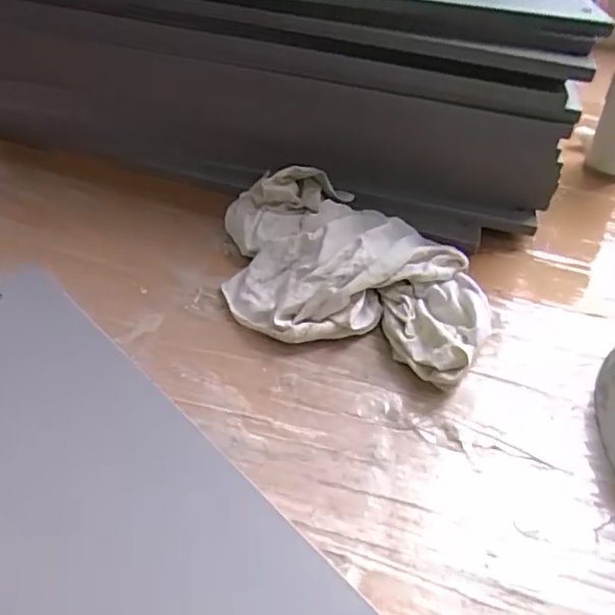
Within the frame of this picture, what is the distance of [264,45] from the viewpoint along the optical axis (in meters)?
0.47

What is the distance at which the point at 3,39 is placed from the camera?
0.51 m

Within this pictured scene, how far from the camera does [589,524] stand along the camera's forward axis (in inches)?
13.42

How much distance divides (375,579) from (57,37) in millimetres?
499

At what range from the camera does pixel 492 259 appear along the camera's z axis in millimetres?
540

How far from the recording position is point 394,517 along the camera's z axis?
334mm

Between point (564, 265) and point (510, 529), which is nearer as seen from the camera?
point (510, 529)

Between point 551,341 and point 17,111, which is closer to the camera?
point 551,341

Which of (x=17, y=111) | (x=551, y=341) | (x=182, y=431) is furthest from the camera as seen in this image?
(x=17, y=111)

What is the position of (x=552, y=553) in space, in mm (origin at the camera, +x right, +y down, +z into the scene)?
(140, 141, 325)

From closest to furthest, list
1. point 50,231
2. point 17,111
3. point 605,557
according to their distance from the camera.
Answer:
point 605,557 < point 50,231 < point 17,111

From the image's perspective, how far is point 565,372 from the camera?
0.43 meters

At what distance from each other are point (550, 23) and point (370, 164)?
0.18 meters

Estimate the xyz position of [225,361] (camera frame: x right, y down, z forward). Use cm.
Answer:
(-5.9, 3.9, 40.9)

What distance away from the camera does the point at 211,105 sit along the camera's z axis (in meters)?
0.52

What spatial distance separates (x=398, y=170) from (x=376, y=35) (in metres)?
0.12

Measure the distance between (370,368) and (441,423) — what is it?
0.06 m

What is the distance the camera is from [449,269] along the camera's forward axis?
18.15 inches

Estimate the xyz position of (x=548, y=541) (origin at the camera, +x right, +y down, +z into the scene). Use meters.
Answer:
(0.140, 0.136, 0.331)

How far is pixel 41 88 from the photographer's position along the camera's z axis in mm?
544

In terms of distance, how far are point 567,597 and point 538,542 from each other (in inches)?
1.25

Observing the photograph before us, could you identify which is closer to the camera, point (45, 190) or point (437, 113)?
point (437, 113)

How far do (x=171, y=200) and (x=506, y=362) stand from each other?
1.109ft
